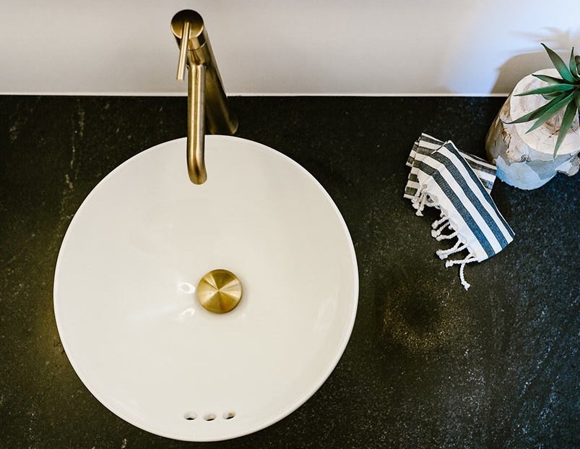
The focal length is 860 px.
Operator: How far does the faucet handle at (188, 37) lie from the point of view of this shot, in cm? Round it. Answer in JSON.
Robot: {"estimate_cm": 99}
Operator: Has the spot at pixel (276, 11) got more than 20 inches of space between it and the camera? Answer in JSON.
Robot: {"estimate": true}
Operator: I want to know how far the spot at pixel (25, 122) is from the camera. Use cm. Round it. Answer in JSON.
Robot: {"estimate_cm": 129}
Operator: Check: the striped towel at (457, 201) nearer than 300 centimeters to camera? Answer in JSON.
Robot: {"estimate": true}
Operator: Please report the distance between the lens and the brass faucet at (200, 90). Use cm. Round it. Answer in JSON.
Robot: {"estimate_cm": 102}
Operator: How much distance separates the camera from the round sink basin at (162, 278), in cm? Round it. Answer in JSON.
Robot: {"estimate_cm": 115}
